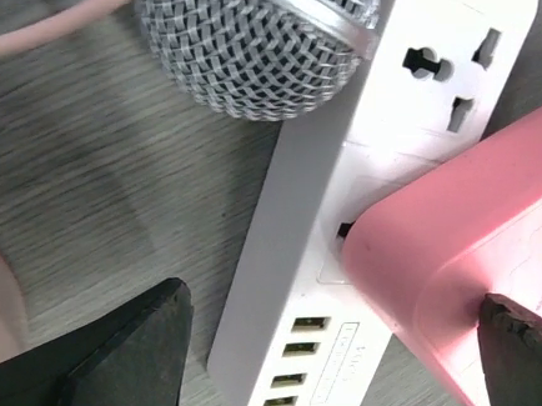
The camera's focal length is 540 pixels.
<question>If the arm swaps the places of the white power strip and the pink socket block at x=520, y=221, which way does the pink socket block at x=520, y=221 travel in the image, right or left?</question>
<answer>left</answer>
<question>Suppose the picture is mirrored top-to-bottom. Is the white power strip then to the right or left of the pink socket block at x=520, y=221?</question>
<answer>left</answer>
